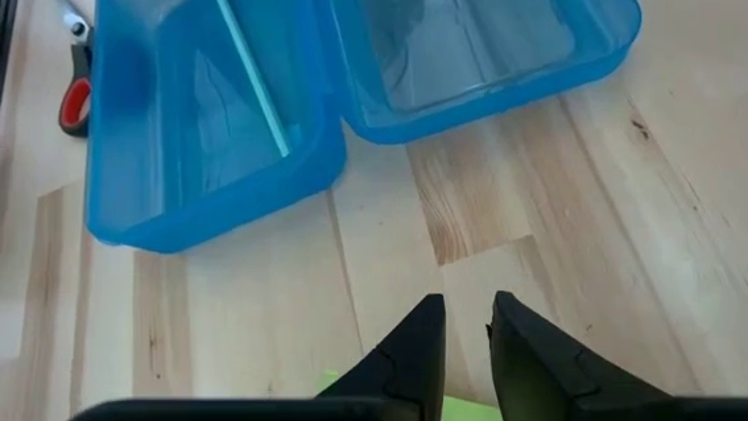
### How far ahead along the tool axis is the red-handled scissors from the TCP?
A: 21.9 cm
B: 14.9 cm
A

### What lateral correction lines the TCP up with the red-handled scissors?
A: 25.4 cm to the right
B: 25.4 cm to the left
B

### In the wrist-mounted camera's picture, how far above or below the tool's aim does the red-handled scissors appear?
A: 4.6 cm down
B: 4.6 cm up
B

